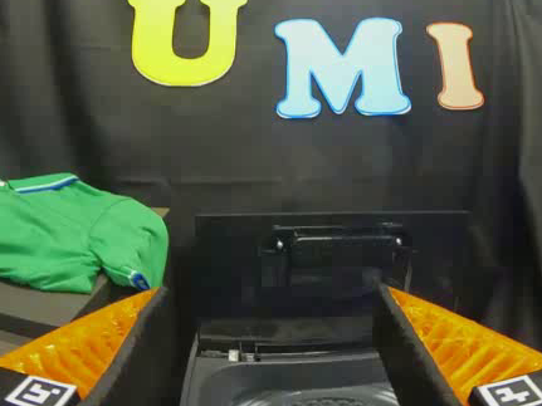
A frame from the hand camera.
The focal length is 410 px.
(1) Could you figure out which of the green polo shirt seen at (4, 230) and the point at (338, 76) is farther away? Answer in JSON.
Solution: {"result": "point at (338, 76)"}
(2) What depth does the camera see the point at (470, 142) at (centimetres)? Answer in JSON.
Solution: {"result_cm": 107.6}
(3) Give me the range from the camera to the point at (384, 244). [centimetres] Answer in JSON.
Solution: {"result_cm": 49.5}
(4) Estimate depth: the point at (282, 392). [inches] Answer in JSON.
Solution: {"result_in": 21.1}
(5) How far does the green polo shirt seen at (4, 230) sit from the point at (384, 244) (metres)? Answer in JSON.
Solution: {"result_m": 0.423}
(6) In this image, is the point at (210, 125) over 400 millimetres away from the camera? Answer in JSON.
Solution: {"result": true}
